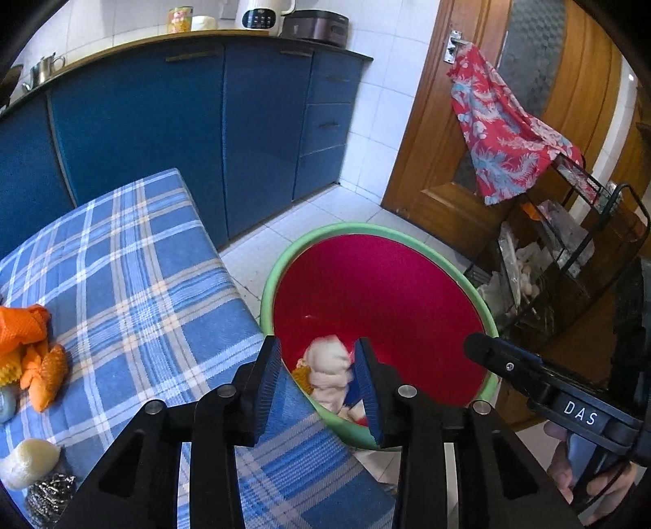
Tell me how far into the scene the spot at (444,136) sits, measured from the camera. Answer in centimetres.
~87.8 cm

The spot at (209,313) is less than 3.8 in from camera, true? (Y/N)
N

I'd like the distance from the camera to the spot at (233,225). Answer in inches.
~35.9 in

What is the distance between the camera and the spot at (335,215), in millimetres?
~1207 mm

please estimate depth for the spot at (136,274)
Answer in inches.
~7.2 in

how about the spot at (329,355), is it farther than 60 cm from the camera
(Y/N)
N

